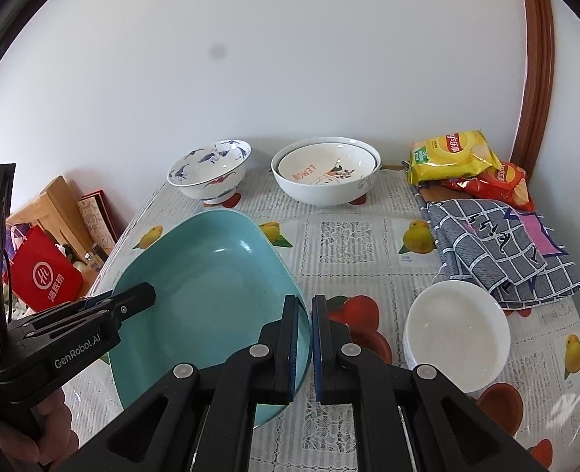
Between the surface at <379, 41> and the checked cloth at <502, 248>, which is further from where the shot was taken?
surface at <379, 41>

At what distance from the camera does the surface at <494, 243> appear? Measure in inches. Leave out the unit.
10.6

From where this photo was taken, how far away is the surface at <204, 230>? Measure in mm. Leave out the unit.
165

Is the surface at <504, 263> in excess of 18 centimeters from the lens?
Yes

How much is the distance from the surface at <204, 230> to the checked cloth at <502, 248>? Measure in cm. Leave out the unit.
39.1

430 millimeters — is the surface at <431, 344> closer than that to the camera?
Yes

